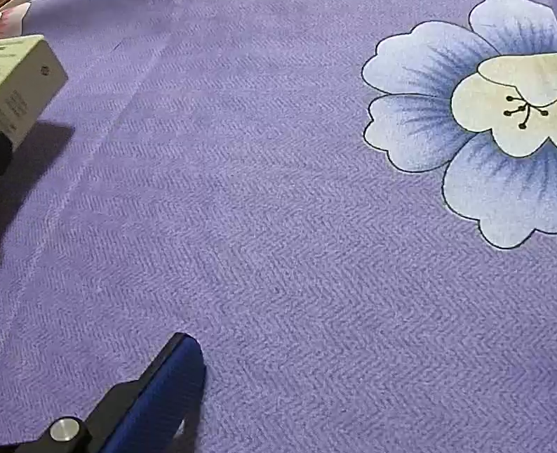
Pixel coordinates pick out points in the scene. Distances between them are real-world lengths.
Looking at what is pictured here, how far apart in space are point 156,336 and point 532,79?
0.17 meters

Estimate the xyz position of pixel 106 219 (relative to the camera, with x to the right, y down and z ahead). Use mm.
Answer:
(-68, -2, 160)

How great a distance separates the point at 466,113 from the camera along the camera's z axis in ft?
0.49

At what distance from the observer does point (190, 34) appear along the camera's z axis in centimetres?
22.4

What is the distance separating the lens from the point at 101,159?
18.2cm

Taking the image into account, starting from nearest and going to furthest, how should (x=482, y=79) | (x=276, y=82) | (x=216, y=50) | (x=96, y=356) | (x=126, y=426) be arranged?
(x=126, y=426), (x=96, y=356), (x=482, y=79), (x=276, y=82), (x=216, y=50)

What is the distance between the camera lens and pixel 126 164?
6.92 inches

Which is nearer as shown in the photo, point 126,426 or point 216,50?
point 126,426

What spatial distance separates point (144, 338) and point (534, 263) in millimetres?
122

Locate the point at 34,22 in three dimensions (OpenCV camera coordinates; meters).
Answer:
(-0.214, -0.161, 0.290)

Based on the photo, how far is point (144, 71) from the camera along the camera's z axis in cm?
21.5

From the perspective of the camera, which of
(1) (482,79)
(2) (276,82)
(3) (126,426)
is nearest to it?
(3) (126,426)

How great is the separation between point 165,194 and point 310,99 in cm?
7.0

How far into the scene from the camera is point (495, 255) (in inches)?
4.60

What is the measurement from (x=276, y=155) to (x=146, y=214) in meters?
0.05

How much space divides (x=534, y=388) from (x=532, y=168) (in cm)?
7.7

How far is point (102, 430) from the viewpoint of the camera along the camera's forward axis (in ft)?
0.24

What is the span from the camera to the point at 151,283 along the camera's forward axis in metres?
0.14

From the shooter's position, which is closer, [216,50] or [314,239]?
[314,239]

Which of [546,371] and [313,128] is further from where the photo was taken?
[313,128]

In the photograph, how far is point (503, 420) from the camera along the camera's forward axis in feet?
0.30

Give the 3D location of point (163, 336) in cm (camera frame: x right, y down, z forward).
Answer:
(-3.7, 3.3, 12.8)

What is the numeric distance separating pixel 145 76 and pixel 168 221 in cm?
10.2
